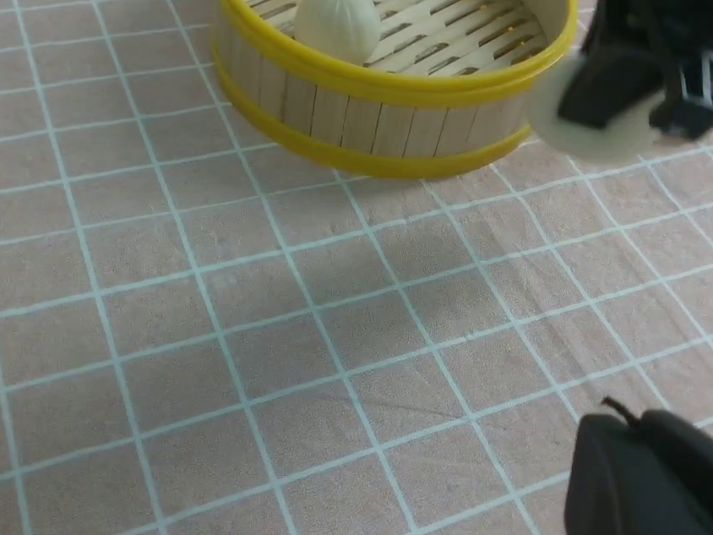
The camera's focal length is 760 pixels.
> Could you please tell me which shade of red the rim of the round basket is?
The rim of the round basket is actually yellow, not red.
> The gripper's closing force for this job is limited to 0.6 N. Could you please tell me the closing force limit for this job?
The closing force limit for this job is 0.6 N.
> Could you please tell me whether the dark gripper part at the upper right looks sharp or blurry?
It looks blurry.
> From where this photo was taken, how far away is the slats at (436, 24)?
About 49.8 cm.
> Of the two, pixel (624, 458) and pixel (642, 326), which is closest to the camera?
Pixel (624, 458).
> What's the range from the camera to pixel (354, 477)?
About 32.9 cm.
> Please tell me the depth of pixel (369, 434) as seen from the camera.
About 34.4 cm.
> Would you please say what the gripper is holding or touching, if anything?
The gripper appears to be holding a pale, whitish rounded object at the upper right.
